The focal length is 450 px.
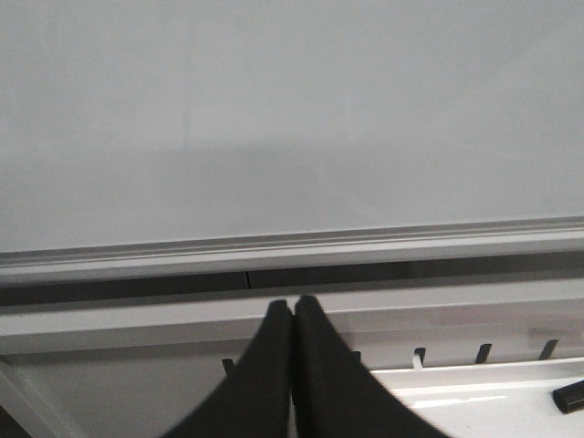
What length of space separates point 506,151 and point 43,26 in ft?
0.67

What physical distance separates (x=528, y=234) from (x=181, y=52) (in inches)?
7.61

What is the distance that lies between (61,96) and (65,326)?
0.13m

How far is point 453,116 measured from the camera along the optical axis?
0.20 metres

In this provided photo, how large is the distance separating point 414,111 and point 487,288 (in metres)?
0.12

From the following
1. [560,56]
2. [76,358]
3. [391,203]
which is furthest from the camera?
[76,358]

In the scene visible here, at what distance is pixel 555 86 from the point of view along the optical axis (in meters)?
0.20

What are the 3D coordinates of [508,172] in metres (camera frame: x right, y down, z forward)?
(0.106, -0.018, 0.223)

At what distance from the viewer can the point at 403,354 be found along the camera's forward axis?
28.5 centimetres

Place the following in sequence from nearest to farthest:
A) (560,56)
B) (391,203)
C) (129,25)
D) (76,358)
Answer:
(129,25), (560,56), (391,203), (76,358)

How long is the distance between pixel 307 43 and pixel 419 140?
0.227ft

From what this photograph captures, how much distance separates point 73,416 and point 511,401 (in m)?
0.29

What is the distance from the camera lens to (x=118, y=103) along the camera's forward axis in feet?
0.58

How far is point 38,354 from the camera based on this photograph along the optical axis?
0.26 meters

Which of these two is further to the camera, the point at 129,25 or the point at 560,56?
the point at 560,56

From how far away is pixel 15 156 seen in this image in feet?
0.61

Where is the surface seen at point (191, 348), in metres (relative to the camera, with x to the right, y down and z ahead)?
(-0.063, 0.084, 0.272)

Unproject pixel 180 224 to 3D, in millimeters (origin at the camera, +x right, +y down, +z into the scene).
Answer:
(-56, 8, 216)

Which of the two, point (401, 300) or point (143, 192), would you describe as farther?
point (401, 300)

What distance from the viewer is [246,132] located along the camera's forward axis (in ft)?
0.63

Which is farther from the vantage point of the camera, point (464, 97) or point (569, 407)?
point (569, 407)

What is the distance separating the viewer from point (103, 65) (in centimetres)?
16.8

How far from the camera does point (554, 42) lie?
185mm
